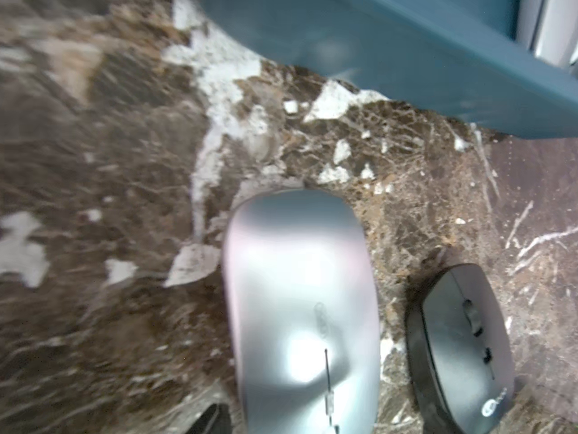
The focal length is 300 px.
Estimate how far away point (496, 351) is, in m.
0.155
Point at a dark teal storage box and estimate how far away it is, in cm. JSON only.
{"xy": [443, 32], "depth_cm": 6.0}
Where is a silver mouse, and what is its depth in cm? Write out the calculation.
Location: (297, 269)
Edge pixels: (233, 351), (378, 333)
Apparent size = sqrt((378 - 233)^2 + (351 - 333)^2) = 146 px
Physical size: about 5.3 cm
Depth = focal length * physical size / apparent size = 300 * 5.3 / 146 = 10.9 cm
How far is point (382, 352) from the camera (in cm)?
15.3
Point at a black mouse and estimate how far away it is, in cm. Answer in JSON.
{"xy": [458, 346], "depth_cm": 14.6}
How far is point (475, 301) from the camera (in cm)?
15.2
